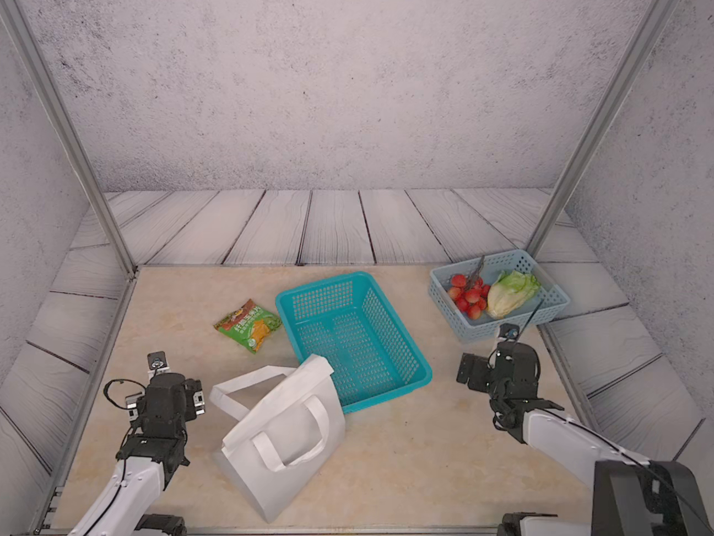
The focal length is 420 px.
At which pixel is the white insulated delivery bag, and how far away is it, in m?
(299, 419), 0.713 m
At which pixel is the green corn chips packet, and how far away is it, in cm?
(250, 326), 104.7 cm
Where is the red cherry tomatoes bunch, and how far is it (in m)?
(470, 296), 1.094 m
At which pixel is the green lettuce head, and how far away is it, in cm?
(512, 289), 108.7 cm
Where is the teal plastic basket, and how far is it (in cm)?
(345, 322), 111.0 cm
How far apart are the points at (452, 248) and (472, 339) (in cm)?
32.0
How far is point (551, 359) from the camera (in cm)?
104.2
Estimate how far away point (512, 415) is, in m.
0.67
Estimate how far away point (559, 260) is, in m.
1.12
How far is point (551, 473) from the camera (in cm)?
85.2
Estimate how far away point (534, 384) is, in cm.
69.5
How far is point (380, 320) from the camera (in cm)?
103.4
